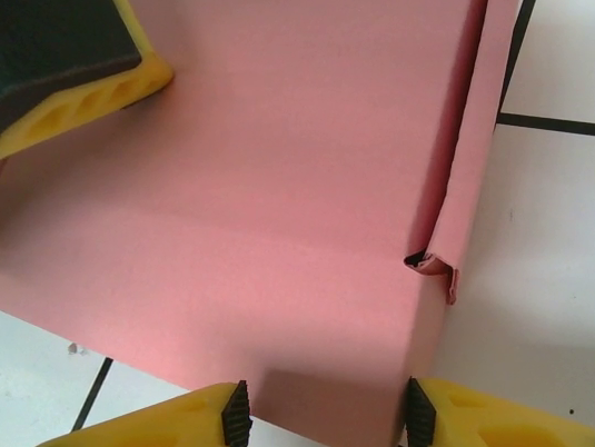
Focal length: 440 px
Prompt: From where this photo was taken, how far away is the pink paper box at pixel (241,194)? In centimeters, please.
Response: It's about 11.1 centimeters away.

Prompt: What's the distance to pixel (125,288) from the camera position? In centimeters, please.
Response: 12.2 centimeters from the camera.

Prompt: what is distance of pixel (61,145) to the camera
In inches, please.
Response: 5.7 inches or so.

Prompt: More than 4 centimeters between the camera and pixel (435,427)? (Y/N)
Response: Y

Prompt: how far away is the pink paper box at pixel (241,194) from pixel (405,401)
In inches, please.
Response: roughly 2.4 inches

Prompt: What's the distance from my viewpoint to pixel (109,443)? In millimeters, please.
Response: Around 66 millimeters.

